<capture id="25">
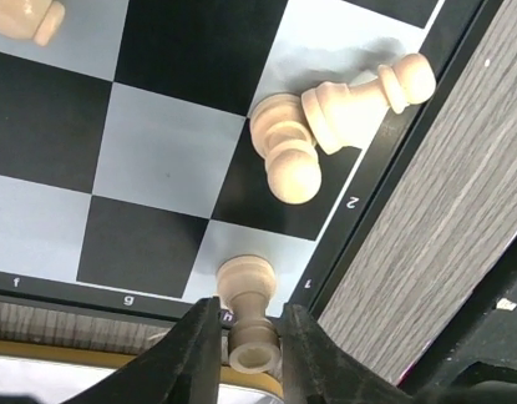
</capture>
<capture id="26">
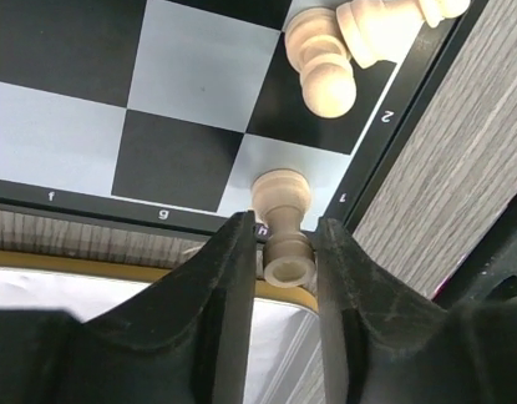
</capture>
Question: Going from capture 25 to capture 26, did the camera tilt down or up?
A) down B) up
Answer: A) down

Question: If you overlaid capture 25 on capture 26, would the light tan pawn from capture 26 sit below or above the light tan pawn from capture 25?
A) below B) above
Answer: B) above

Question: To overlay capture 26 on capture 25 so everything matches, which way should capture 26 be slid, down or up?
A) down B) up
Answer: A) down

